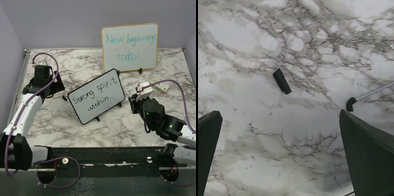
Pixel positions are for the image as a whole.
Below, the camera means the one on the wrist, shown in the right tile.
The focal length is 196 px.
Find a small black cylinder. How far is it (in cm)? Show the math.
Location: (281, 81)
Endpoints: (276, 70), (287, 94)
Span in the image = sqrt((287 - 276)^2 + (94 - 70)^2) = 26 px
True span ≈ 4.1 cm
Depth = focal length * true span / span in the image = 196 * 4.1 / 26 = 30.9 cm
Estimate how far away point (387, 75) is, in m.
0.34
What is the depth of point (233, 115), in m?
0.30
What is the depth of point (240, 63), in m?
0.30
